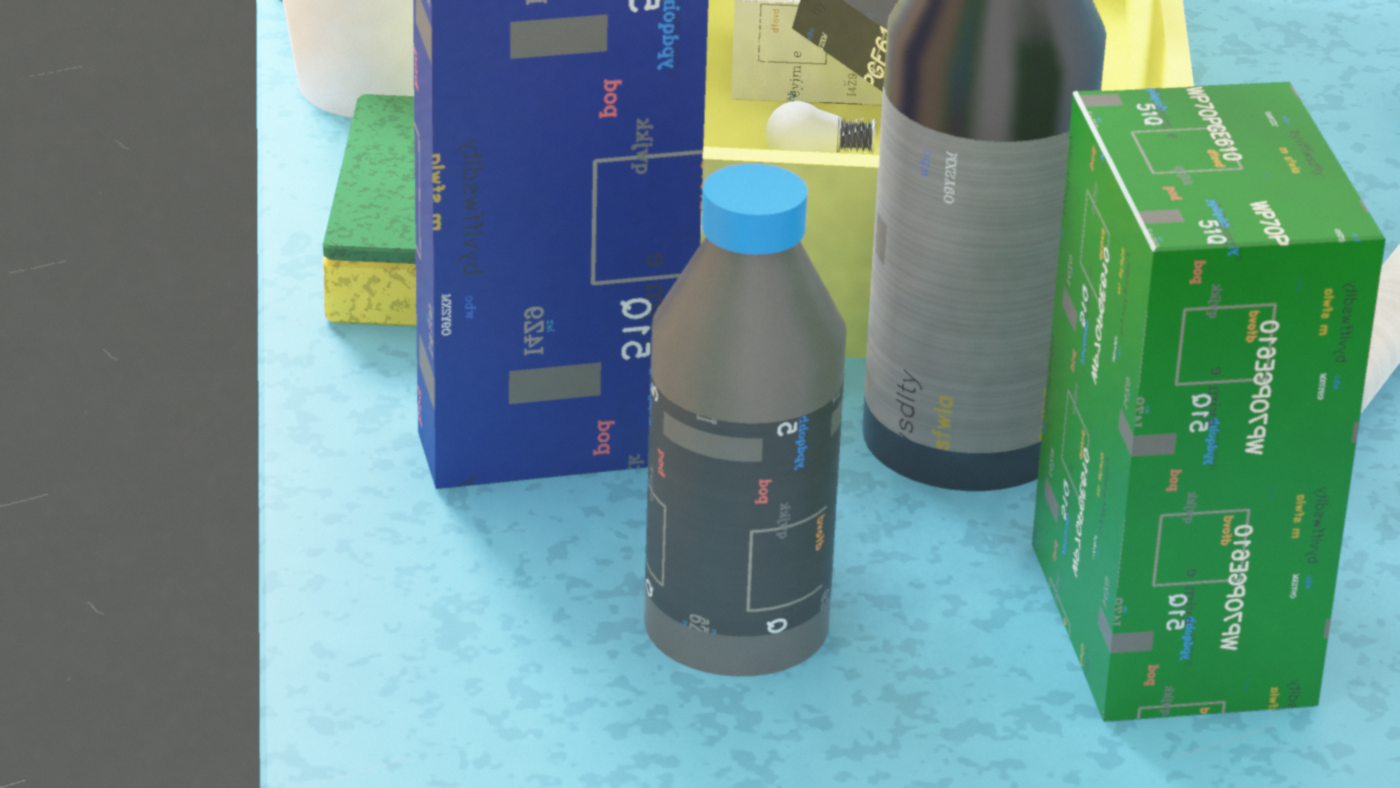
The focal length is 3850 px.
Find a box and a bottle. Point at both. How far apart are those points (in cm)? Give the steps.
Box: at (1202, 397), depth ≈ 109.3 cm
Bottle: at (744, 437), depth ≈ 112.0 cm
Gap across the image ≈ 13.0 cm
Depth gap = 112.0 - 109.3 = 2.7 cm
Straight-line distance = sqrt(gap across the image^2 + depth gap^2) = sqrt(13.0^2 + 2.7^2) = 13.3 cm
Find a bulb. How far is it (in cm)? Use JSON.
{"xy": [816, 131], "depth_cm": 141.9}
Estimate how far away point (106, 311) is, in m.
2.71
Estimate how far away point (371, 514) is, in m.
1.23
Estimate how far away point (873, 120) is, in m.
1.43
